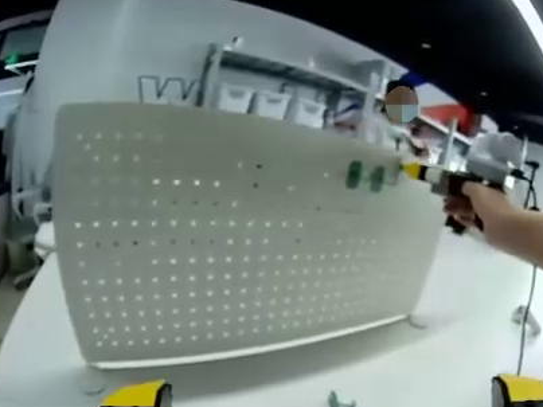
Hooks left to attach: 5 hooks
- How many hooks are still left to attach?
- 5 hooks
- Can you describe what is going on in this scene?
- A large pale board full of small holes stands on a white table, with a few green pieces near its upper right. A hand reaches in from the right holding a tool with a yellow part close to those pieces. Behind the board there is a person wearing a mask, along with a shelf holding white bins.
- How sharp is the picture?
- The picture is rather soft and blurry, without much fine detail.
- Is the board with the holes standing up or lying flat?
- The board is standing upright on the table.
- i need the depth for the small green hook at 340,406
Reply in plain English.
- Looks like 33cm.
